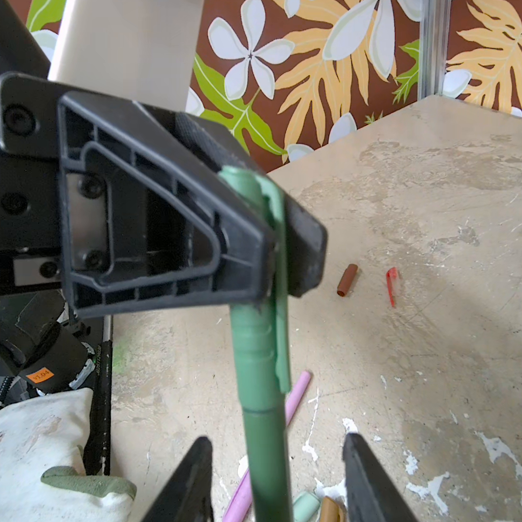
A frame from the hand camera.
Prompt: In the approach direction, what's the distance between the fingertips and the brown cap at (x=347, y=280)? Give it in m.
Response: 0.272

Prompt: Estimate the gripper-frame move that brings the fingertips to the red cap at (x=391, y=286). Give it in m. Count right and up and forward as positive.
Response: [0.130, -0.087, 0.255]

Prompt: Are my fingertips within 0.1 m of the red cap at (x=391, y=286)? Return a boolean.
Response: False

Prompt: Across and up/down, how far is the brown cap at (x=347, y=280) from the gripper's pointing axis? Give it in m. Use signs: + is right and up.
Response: [0.084, -0.089]

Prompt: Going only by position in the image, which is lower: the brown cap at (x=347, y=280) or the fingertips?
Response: The fingertips

